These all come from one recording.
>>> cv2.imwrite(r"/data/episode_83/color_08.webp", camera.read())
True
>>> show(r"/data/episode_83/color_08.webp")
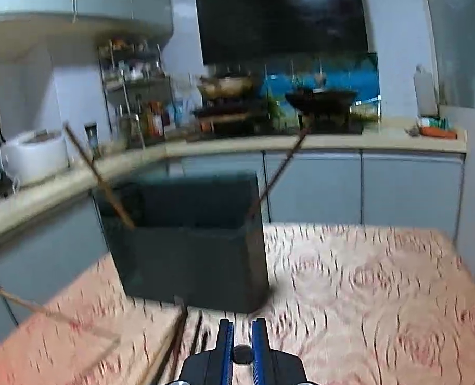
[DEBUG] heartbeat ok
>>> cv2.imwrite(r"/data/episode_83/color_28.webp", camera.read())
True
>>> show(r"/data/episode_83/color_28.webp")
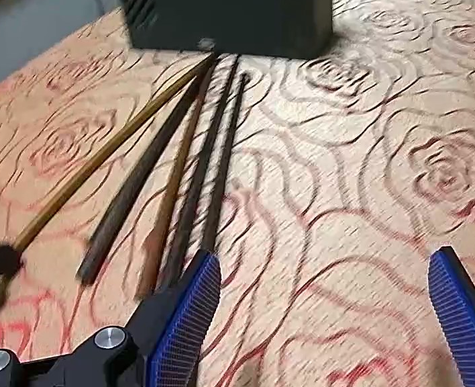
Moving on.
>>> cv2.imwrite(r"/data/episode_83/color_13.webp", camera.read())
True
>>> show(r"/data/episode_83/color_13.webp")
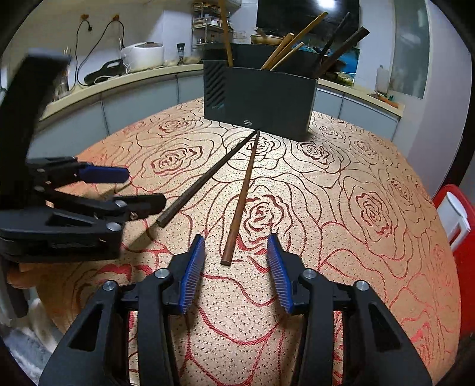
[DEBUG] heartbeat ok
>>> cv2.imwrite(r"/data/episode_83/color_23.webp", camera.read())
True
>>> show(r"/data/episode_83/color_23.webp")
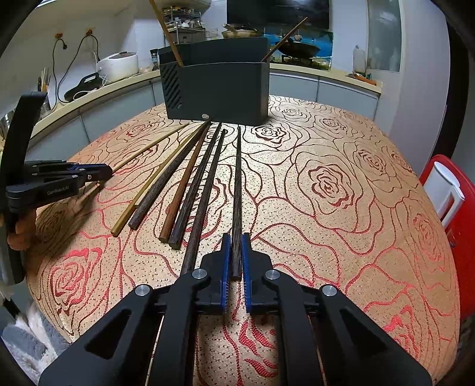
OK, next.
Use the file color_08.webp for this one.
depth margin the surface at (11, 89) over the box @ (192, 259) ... 0.872 m.
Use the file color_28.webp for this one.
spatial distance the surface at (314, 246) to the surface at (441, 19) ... 0.349 m.
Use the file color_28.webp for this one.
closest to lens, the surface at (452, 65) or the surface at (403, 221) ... The surface at (403, 221).
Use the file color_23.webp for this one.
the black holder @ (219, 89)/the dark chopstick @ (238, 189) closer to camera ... The dark chopstick.
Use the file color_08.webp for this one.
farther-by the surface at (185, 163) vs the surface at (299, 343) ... 1.043 m.
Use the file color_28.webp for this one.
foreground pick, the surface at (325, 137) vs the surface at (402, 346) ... The surface at (402, 346).
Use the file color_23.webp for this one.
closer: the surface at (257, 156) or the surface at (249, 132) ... The surface at (257, 156).
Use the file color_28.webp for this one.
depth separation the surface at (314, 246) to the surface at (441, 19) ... 0.200 m.
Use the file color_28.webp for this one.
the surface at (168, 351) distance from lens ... 0.084 m.
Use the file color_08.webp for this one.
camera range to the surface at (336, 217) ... 1.170 m.
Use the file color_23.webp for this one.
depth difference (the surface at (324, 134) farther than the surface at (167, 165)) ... 0.085 m.
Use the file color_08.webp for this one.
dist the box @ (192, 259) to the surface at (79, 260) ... 0.727 m.
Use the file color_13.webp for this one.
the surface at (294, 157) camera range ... 0.247 m.
